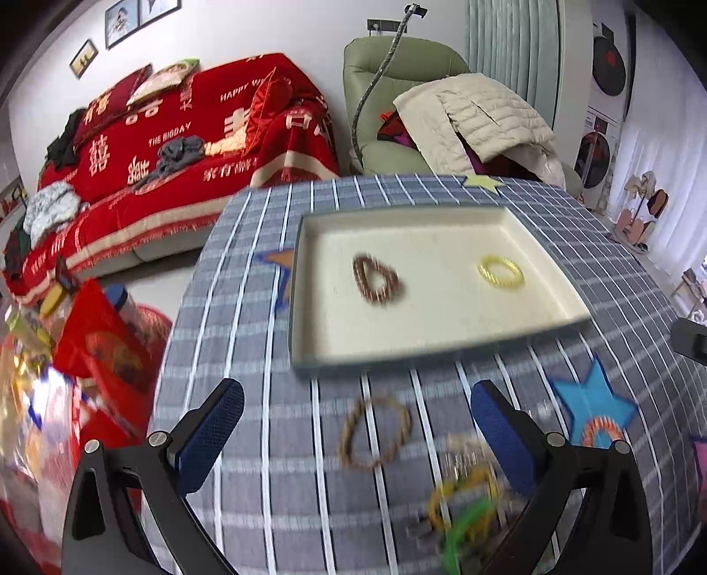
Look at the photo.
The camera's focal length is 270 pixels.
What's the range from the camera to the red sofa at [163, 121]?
Close to 102.5 centimeters.

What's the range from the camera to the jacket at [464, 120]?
Close to 60.0 centimeters.

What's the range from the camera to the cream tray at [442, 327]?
Close to 23.5 centimeters.

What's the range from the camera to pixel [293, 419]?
Close to 18.6 centimeters.

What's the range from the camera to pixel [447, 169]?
Close to 65.0 centimeters.

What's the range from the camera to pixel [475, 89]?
Close to 59.7 centimeters.

